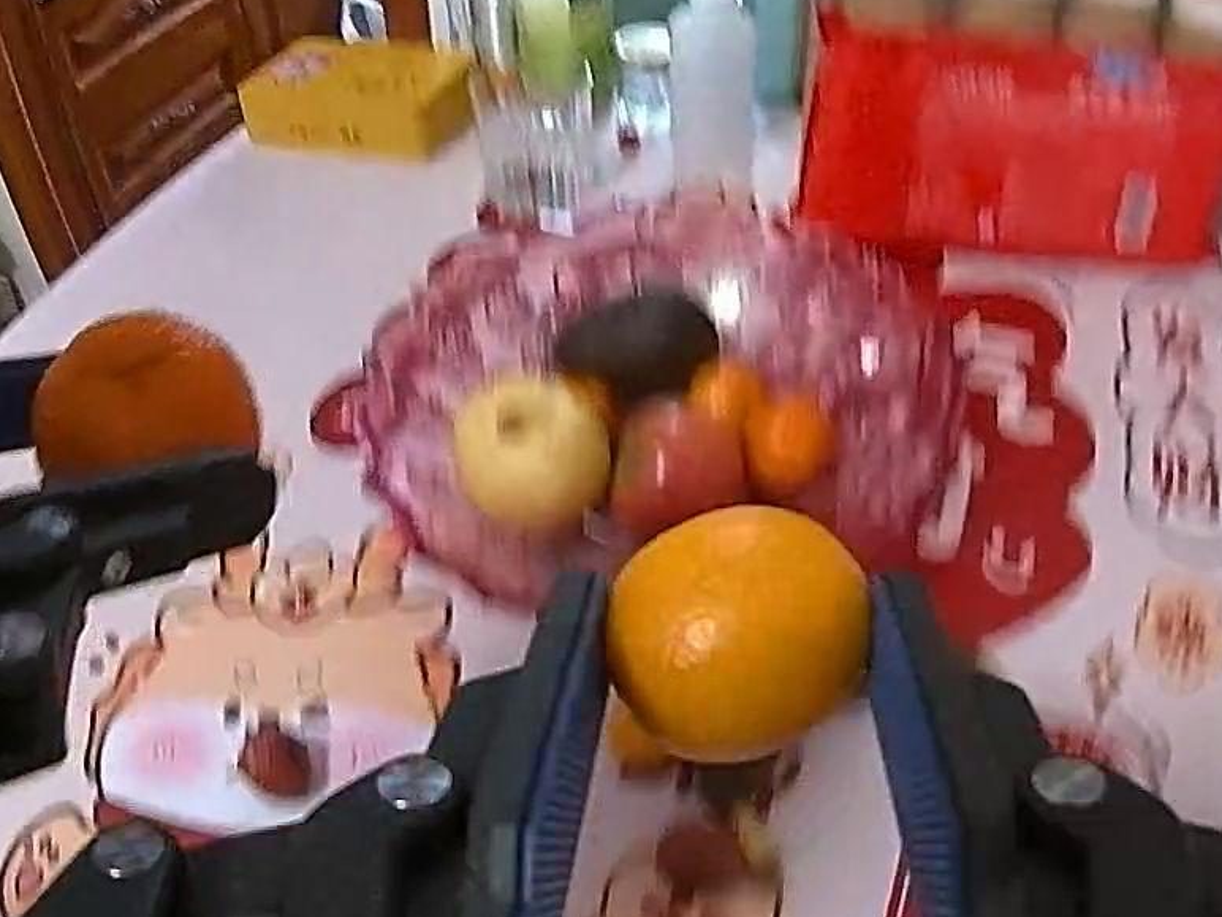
The real-world width of the yellow apple @ (526, 437) is close to 7 centimetres.
In camera coordinates, the small orange @ (790, 437) has a depth of 44 centimetres.
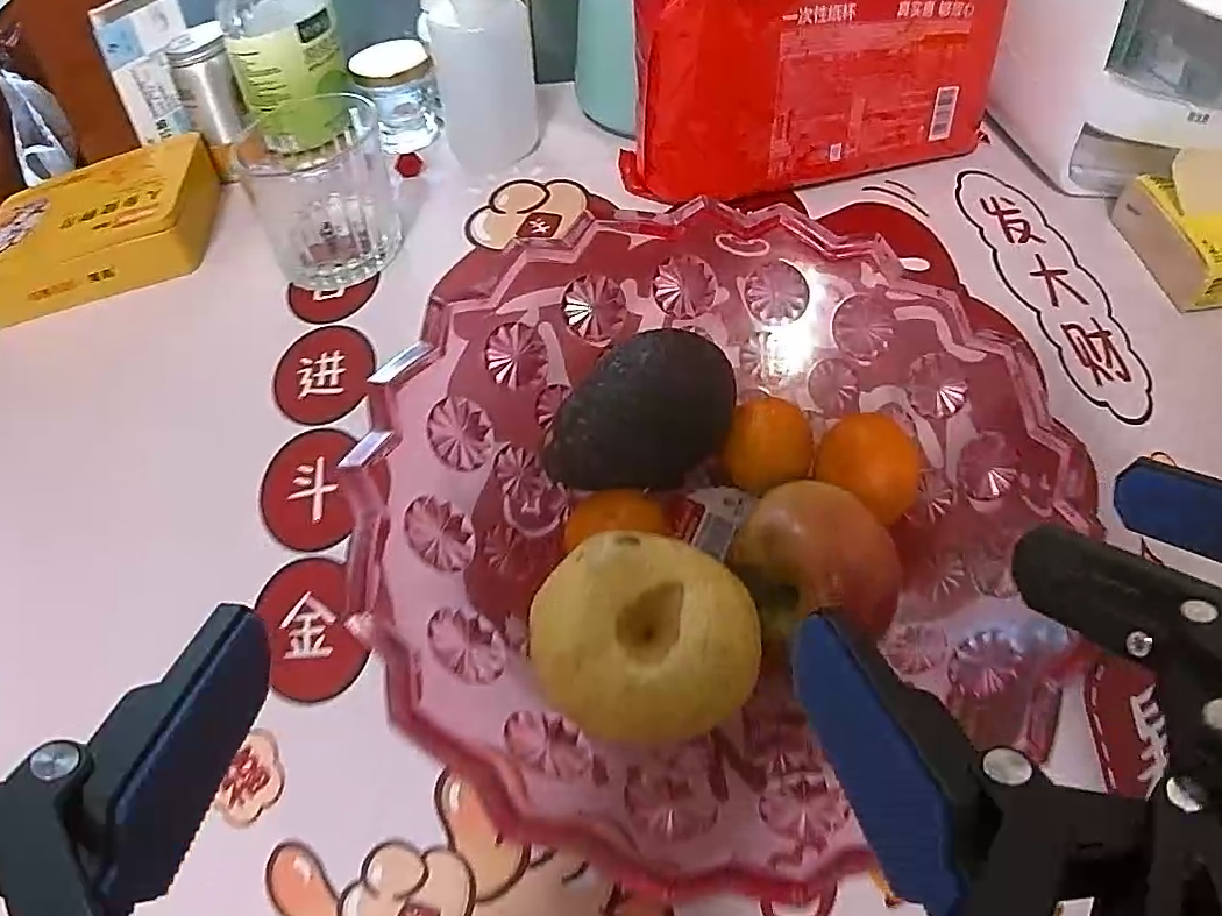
The real-world width of the dark avocado is close to 7 centimetres.
In camera coordinates, the white appliance has a depth of 32 centimetres.
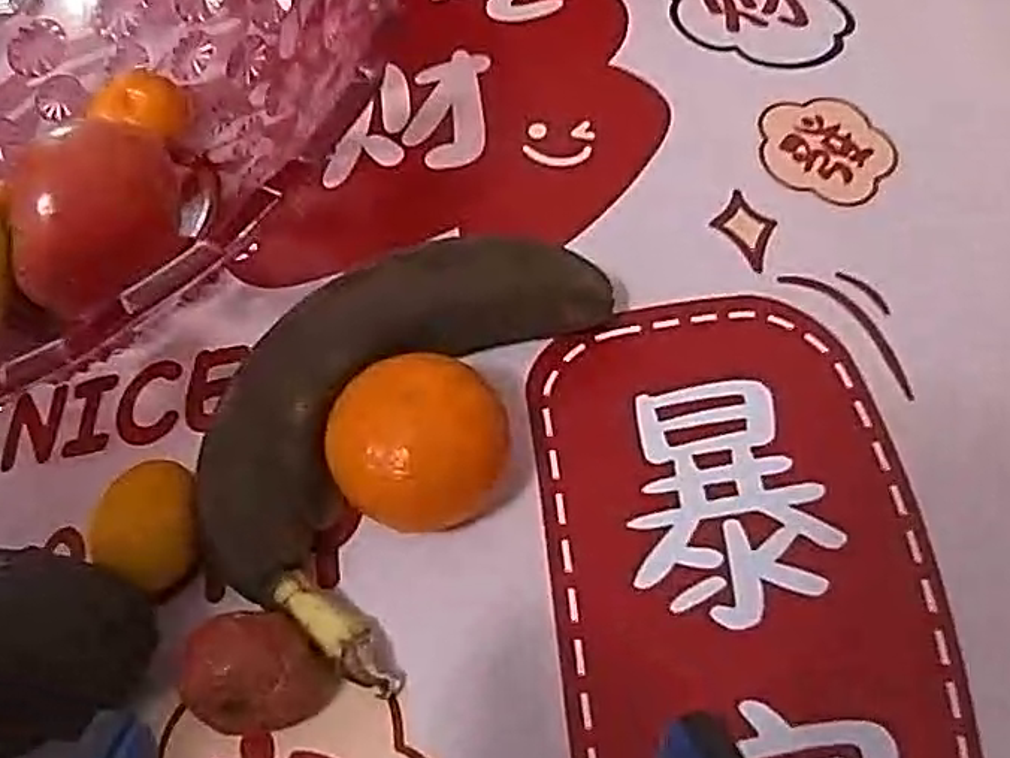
The real-world width of the orange @ (416, 437) is close to 4 centimetres.
In camera coordinates, the orange @ (416, 437) has a depth of 21 centimetres.
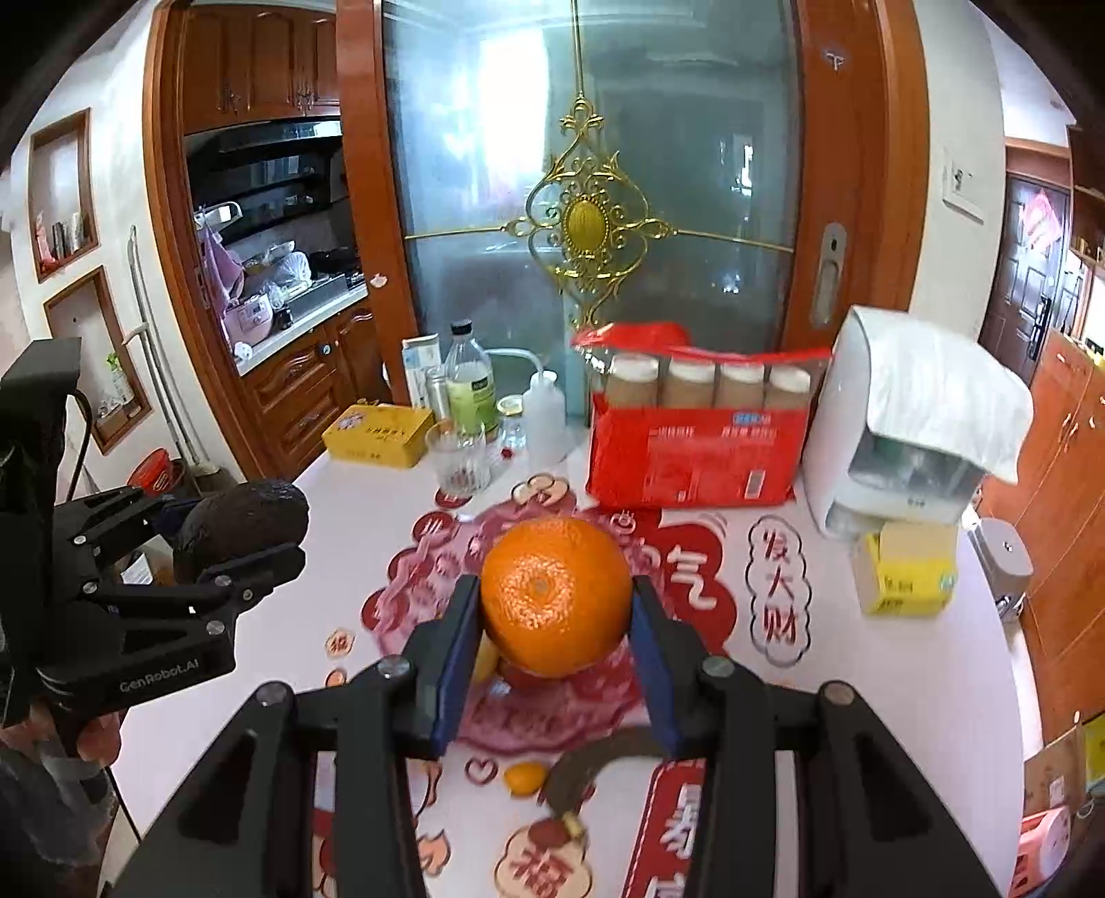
In camera coordinates, the yellow carton @ (378, 434) has a depth of 63 centimetres.
